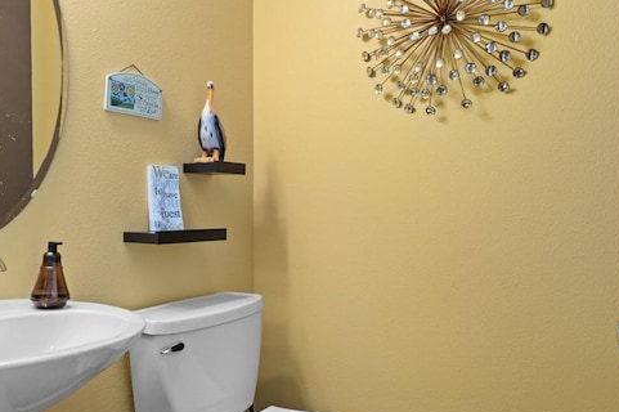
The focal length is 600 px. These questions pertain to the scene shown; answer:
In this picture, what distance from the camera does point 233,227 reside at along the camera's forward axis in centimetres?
213

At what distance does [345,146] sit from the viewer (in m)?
2.03

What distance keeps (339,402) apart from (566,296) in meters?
0.81

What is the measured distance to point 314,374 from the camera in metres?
2.09

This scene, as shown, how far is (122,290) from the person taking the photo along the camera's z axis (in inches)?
66.9

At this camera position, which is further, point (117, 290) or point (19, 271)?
point (117, 290)

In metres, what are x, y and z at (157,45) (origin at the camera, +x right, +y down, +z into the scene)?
(-0.46, -0.48, 1.81)

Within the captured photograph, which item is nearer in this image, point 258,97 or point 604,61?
point 604,61

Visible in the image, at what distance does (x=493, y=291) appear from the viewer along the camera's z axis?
1.79m

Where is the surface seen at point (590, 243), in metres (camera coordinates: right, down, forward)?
(0.76, 0.10, 1.68)

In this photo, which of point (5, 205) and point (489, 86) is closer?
point (5, 205)

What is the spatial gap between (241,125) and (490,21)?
35.4 inches

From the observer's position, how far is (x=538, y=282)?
5.69 ft

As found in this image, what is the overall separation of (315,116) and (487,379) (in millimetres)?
1000

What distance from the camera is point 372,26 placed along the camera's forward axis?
6.49 feet

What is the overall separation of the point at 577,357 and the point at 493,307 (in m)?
0.25

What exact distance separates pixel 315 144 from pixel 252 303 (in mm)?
595

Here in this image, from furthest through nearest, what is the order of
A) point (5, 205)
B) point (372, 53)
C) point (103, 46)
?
1. point (372, 53)
2. point (103, 46)
3. point (5, 205)

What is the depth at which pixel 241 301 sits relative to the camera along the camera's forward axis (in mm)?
1844

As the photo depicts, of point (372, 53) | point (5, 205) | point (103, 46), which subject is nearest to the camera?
point (5, 205)

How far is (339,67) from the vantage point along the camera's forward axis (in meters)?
2.04

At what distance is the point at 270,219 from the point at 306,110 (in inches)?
16.2

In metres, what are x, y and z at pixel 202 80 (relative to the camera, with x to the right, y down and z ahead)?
(-0.35, -0.41, 1.98)
